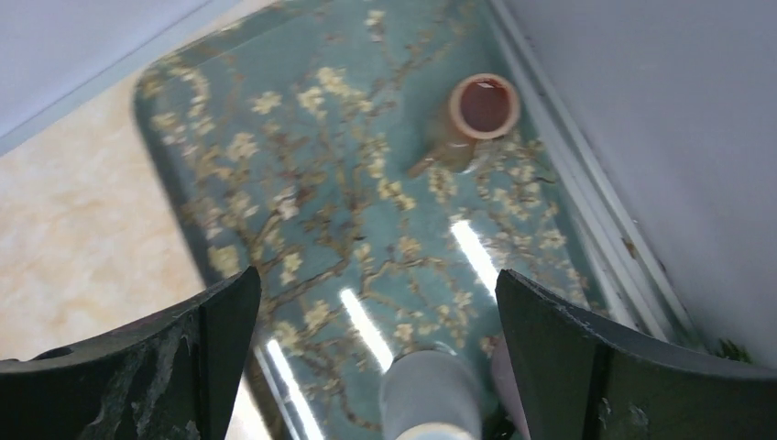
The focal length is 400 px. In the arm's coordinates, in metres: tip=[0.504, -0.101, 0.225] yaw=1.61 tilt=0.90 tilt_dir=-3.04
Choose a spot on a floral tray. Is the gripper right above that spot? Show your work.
Floral tray: pixel (302, 183)
Going straight down, the gripper lands at: (399, 252)
Offset right in the image ≈ -0.084 m
Offset up in the image ≈ 0.059 m
Image right, in the arm's axes = (cos(yaw), sin(yaw)) = (cos(1.61), sin(1.61)) = (-0.039, 0.999)
Image up, in the arm's axes = (-sin(yaw), cos(yaw)) = (-0.999, -0.039)
Move = offset right × image right + offset up × image up = -0.084 × (-0.039, 0.999) + 0.059 × (-0.999, -0.039) = (-0.056, -0.086) m
Target = tip + move = (0.504, -0.101) + (-0.056, -0.086) = (0.448, -0.187) m
Distance to move = √((-0.056)² + (-0.086)²) = 0.103 m
Lined up (within 0.02 m)? 0.103 ≥ 0.02, so no
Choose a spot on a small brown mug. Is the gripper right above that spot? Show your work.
Small brown mug: pixel (481, 105)
Going straight down, the gripper lands at: (399, 252)
Offset right in the image ≈ 0.055 m
Offset up in the image ≈ 0.096 m
Image right, in the arm's axes = (cos(yaw), sin(yaw)) = (cos(1.61), sin(1.61)) = (-0.039, 0.999)
Image up, in the arm's axes = (-sin(yaw), cos(yaw)) = (-0.999, -0.039)
Move = offset right × image right + offset up × image up = 0.055 × (-0.039, 0.999) + 0.096 × (-0.999, -0.039) = (-0.098, 0.051) m
Target = tip + move = (0.504, -0.101) + (-0.098, 0.051) = (0.406, -0.050) m
Distance to move = √((-0.098)² + 0.051²) = 0.110 m
Lined up (within 0.02 m)? 0.110 ≥ 0.02, so no
